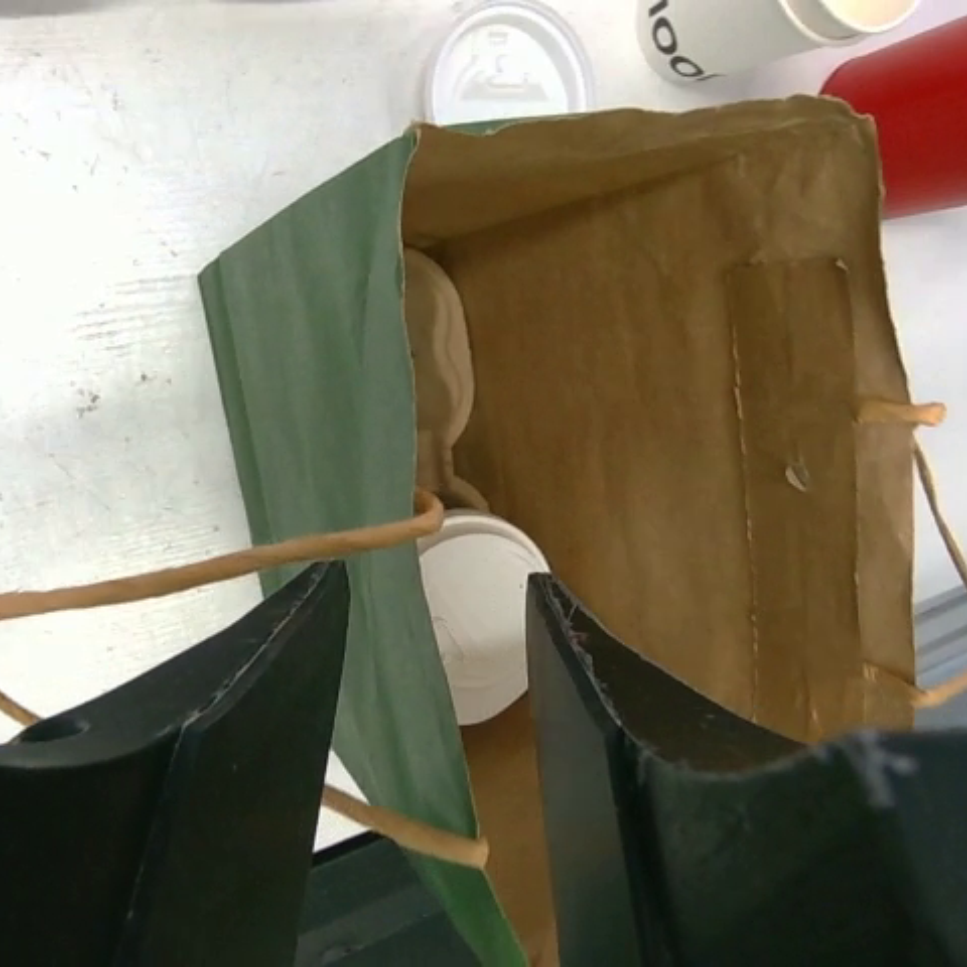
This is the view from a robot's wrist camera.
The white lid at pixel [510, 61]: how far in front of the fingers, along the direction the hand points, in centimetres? 34.9 centimetres
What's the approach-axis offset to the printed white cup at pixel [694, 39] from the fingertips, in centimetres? 36.6 centimetres
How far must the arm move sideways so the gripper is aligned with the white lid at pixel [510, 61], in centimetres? right by 2.6 centimetres
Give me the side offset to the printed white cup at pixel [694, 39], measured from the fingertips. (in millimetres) right by 123 millimetres
